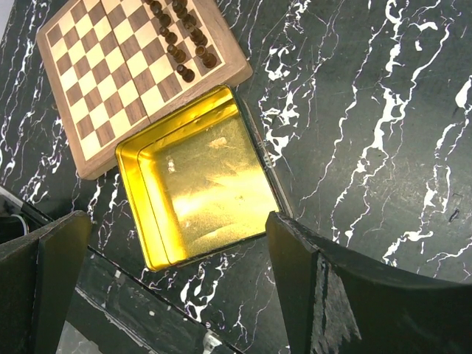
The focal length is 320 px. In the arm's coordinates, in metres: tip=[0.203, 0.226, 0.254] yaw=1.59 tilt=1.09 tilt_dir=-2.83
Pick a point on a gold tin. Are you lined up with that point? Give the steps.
Gold tin: at (199, 192)
Where the gripper would land if it went straight down: (285, 222)
Offset right in the picture ≈ -0.106 m
Offset up in the picture ≈ 0.040 m
Picture right, in the arm's axes = (cos(yaw), sin(yaw)) = (cos(1.59), sin(1.59)) = (-0.019, 1.000)
Picture up, in the arm's axes = (-sin(yaw), cos(yaw)) = (-1.000, -0.019)
Move = offset right * picture right + offset up * picture up = -0.106 * (-0.019, 1.000) + 0.040 * (-1.000, -0.019) = (-0.038, -0.107) m
New position = tip + move = (0.203, 0.226) + (-0.038, -0.107) = (0.165, 0.119) m
Distance to move = sqrt((-0.038)^2 + (-0.107)^2) = 0.114 m
Lined up (within 0.02 m)? 0.114 >= 0.02, so no
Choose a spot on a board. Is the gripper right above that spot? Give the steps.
Board: at (119, 86)
Where the gripper would land if it went straight down: (285, 222)
Offset right in the picture ≈ -0.216 m
Offset up in the picture ≈ 0.194 m
Picture right, in the arm's axes = (cos(yaw), sin(yaw)) = (cos(1.59), sin(1.59)) = (-0.019, 1.000)
Picture up, in the arm's axes = (-sin(yaw), cos(yaw)) = (-1.000, -0.019)
Move = offset right * picture right + offset up * picture up = -0.216 * (-0.019, 1.000) + 0.194 * (-1.000, -0.019) = (-0.190, -0.220) m
New position = tip + move = (0.203, 0.226) + (-0.190, -0.220) = (0.013, 0.006) m
Distance to move = sqrt((-0.190)^2 + (-0.220)^2) = 0.291 m
Lined up (within 0.02 m)? 0.291 >= 0.02, so no
